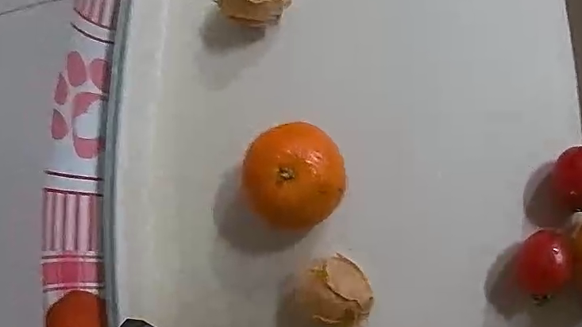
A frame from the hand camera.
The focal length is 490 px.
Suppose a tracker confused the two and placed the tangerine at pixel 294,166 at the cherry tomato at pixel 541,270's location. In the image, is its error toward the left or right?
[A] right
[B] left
[A] right
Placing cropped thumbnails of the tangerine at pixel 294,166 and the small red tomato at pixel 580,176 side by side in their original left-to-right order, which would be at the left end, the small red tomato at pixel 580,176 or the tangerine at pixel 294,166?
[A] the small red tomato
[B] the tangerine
[B] the tangerine
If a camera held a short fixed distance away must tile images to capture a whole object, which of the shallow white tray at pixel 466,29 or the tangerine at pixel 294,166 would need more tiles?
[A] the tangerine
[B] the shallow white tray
[B] the shallow white tray
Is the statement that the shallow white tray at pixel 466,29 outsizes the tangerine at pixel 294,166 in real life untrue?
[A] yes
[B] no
[B] no
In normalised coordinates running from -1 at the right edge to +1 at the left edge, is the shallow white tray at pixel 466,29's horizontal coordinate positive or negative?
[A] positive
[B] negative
[B] negative
